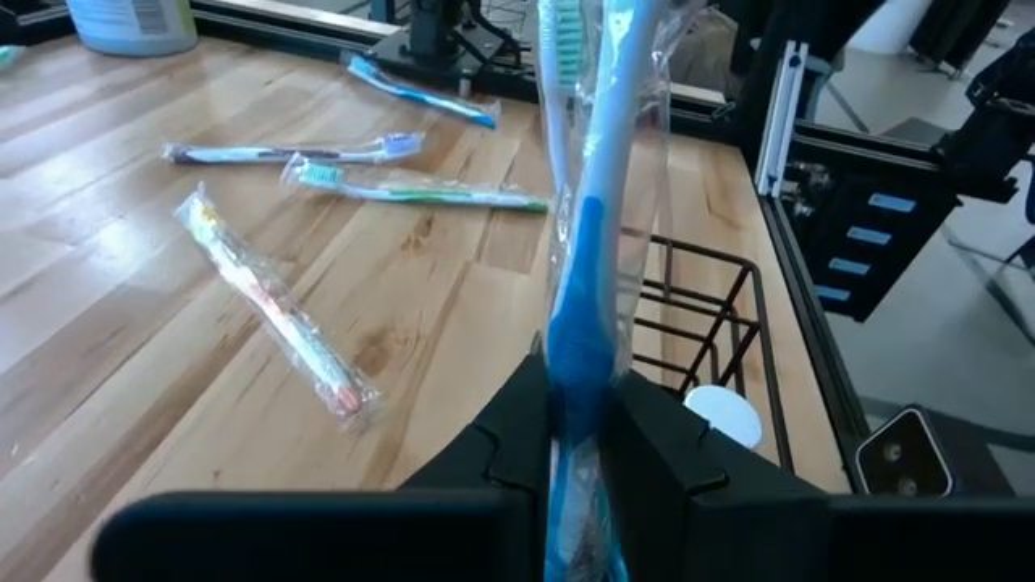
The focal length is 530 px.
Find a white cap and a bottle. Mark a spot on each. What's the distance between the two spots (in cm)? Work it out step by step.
White cap: pixel (717, 403), depth ~ 15.5 cm
Bottle: pixel (123, 26), depth ~ 51.6 cm
Gap in the image plane ~ 54.4 cm
Depth gap = 51.6 - 15.5 = 36.1 cm
Distance = sqrt(gap in the image plane**2 + depth gap**2) = sqrt(54.4**2 + 36.1**2) = 65.3 cm
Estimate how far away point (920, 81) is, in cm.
404.0
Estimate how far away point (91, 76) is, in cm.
49.0
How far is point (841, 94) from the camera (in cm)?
350.6
